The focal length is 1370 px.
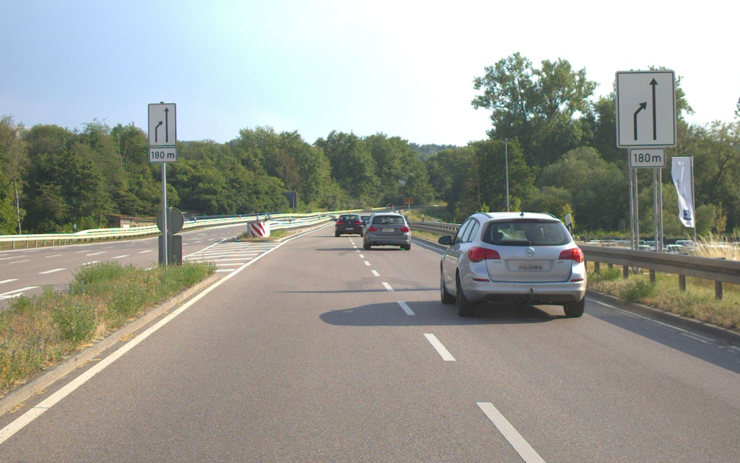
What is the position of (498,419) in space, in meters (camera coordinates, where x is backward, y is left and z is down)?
(-10.03, -0.94, 1.36)

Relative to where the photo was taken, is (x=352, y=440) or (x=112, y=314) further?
(x=112, y=314)

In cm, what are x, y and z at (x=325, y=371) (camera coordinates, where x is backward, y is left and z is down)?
(-1304, 42, 132)

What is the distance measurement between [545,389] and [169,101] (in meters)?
18.6

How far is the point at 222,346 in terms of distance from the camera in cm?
1518

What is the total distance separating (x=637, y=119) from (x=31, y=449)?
2185 centimetres

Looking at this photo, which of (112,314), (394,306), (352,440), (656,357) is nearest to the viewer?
(352,440)

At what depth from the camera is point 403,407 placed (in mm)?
10707

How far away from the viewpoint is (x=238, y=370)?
12.9 meters

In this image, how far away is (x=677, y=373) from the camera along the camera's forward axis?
42.6ft

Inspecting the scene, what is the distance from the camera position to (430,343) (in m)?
15.9

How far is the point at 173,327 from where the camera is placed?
57.7ft

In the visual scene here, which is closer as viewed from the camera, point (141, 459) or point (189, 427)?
point (141, 459)

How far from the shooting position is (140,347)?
14951 millimetres

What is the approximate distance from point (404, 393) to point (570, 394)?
1.38 metres

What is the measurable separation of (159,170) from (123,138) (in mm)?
999

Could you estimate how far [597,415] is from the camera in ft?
33.5

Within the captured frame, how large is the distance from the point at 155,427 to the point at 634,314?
1204 centimetres

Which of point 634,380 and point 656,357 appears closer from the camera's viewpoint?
point 634,380

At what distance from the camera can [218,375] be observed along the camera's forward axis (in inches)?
495

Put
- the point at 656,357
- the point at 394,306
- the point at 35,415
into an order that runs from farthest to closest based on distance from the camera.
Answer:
the point at 394,306, the point at 656,357, the point at 35,415

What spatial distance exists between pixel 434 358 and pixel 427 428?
4635mm

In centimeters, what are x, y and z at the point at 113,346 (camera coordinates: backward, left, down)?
(-1443, 270, 120)
